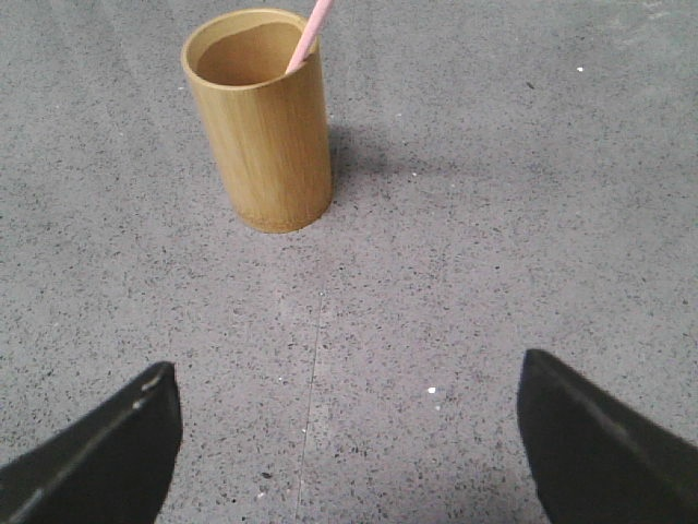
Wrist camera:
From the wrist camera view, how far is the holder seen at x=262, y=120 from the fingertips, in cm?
~22.8 cm.

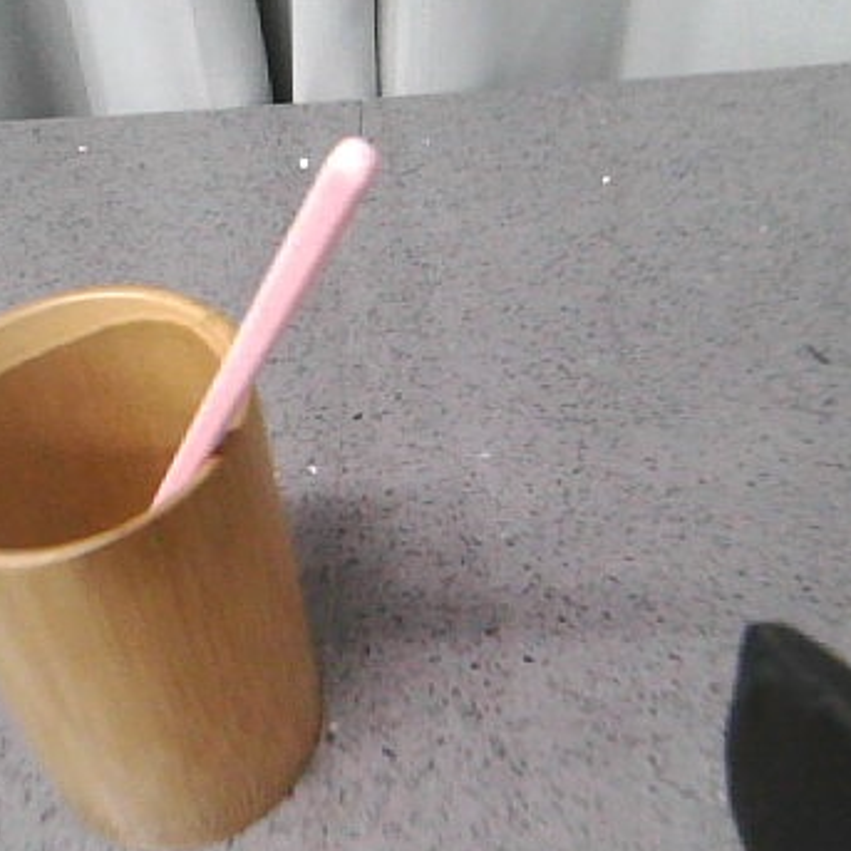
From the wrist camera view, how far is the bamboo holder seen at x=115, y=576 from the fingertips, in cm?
~13.2 cm.

